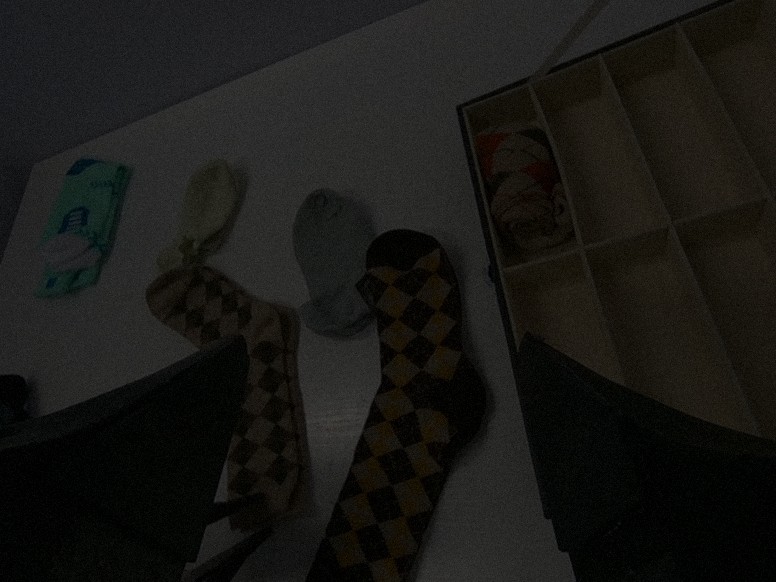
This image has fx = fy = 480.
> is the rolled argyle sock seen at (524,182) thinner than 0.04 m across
no
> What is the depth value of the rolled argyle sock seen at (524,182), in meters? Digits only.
0.362
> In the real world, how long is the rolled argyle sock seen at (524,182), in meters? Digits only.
0.106
